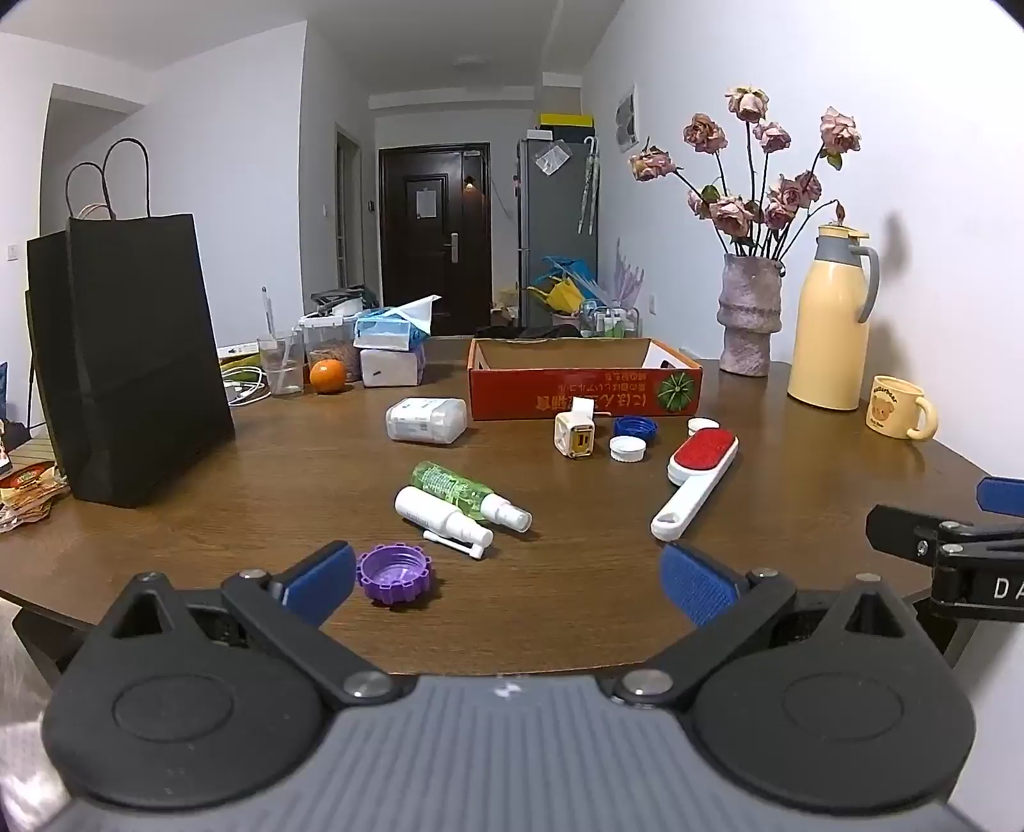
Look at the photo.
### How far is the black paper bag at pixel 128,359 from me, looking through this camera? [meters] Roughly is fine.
0.41 m, roughly.

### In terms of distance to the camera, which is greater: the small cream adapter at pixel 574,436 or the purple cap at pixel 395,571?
The small cream adapter is farther.

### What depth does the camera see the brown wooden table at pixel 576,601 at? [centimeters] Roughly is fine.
About 32 cm.

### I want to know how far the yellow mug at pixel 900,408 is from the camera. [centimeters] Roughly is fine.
I'd say 55 cm.

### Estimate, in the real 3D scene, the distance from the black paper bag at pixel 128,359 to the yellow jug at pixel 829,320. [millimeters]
I get 992 mm.

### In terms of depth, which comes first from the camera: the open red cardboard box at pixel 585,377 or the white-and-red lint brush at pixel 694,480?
The white-and-red lint brush.

